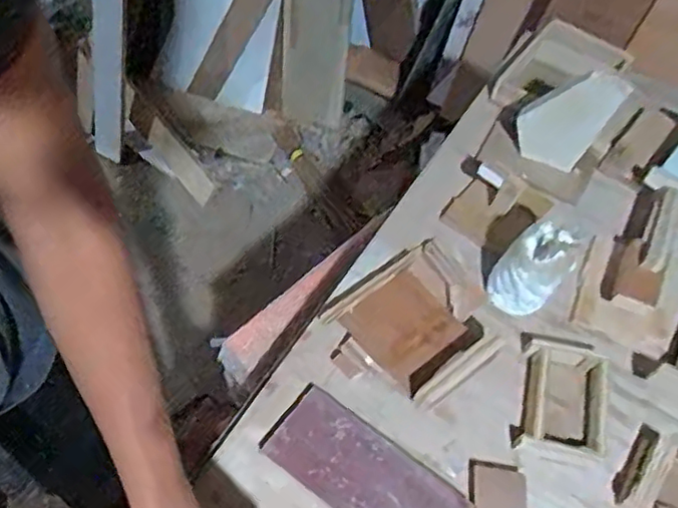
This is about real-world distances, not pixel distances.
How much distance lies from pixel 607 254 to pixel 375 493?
38.8 cm

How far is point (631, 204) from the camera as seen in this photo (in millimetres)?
824

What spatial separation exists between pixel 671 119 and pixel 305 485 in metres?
0.66

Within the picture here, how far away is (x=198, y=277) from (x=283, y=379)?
41.91 inches

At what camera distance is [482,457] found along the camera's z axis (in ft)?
2.17

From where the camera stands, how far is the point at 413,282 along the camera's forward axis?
74.5 centimetres

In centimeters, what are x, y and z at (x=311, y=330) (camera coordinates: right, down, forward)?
(-3.4, 8.8, 71.6)

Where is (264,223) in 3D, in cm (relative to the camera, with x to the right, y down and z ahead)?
(-21.8, -7.9, 178.1)

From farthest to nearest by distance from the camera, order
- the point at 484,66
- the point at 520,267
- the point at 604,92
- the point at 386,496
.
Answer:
1. the point at 484,66
2. the point at 604,92
3. the point at 520,267
4. the point at 386,496

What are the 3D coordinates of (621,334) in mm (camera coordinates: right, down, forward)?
(302, 95, 765)

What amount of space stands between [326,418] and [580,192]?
16.66 inches

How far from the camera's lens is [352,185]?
5.966ft

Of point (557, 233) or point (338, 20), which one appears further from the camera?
point (338, 20)

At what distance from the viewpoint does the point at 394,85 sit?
6.624 ft

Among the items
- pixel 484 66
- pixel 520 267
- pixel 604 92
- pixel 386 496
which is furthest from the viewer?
pixel 484 66

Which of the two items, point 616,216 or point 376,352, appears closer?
point 376,352

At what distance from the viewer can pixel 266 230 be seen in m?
1.76

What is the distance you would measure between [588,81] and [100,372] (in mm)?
619

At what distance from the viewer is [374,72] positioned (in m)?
2.10

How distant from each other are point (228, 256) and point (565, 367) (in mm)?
1168

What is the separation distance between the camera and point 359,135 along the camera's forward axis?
187.6 centimetres

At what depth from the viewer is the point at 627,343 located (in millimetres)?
767

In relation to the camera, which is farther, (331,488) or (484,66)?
(484,66)
